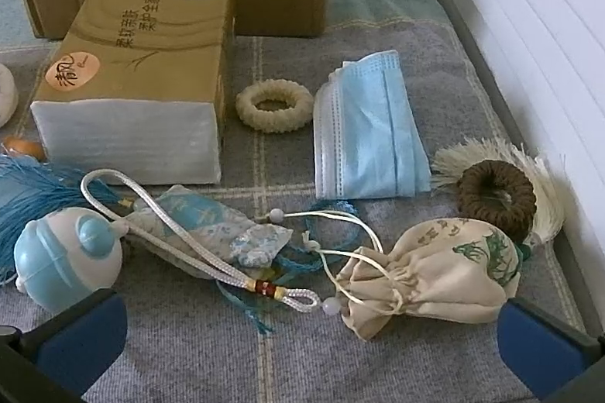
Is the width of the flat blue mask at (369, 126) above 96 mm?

no

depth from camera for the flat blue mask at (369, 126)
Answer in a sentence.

From where the picture was taken, the flat blue mask at (369, 126) is about 307 mm away.

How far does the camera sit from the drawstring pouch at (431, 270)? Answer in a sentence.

The camera's distance to the drawstring pouch at (431, 270) comes out to 234 mm.

